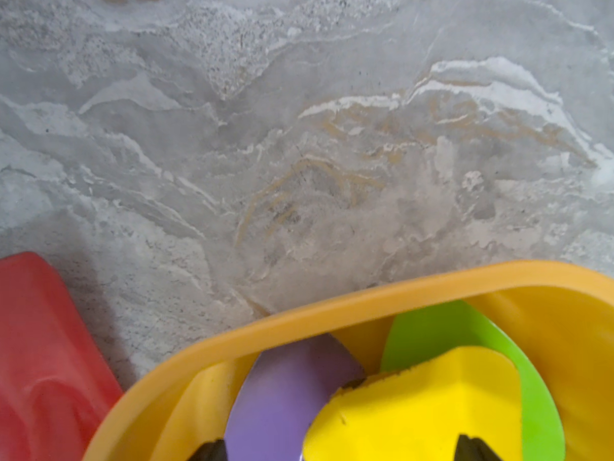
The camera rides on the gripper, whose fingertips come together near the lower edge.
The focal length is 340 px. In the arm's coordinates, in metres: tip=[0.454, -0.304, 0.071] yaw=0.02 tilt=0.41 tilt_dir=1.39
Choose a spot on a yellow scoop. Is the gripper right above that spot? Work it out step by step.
Yellow scoop: pixel (382, 439)
Going straight down, the gripper lands at: (337, 428)
Gap right in the picture ≈ 0.014 m
Gap up in the picture ≈ -0.003 m
Picture right, in the arm's axes = (cos(yaw), sin(yaw)) = (cos(0.02), sin(0.02)) = (1.000, 0.020)
Picture up, in the arm's axes = (-sin(yaw), cos(yaw)) = (-0.020, 1.000)
Move = gap right · picture right + gap up · picture up = 0.014 · (1.000, 0.020) + (-0.003) · (-0.020, 1.000) = (0.014, -0.003) m
New position = tip + move = (0.454, -0.304) + (0.014, -0.003) = (0.468, -0.307) m
Distance to move = √(0.014² + (-0.003)²) = 0.014 m
Lined up (within 0.02 m)? 0.014 < 0.02, so yes
